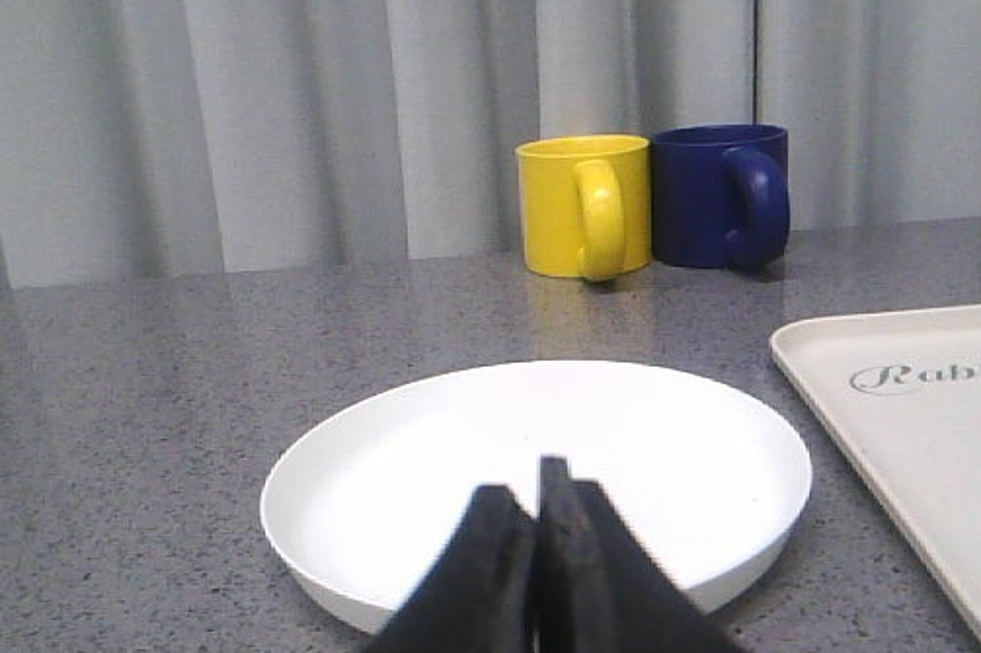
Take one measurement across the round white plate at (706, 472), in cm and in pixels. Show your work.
Actual size ≈ 17.9 cm
Edge pixels: (261, 508), (810, 473)
Size in pixels = √((810 − 261)² + (508 − 473)²) = 550 px
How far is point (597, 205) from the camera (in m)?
0.564
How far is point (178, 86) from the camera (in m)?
0.690
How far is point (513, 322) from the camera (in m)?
0.542
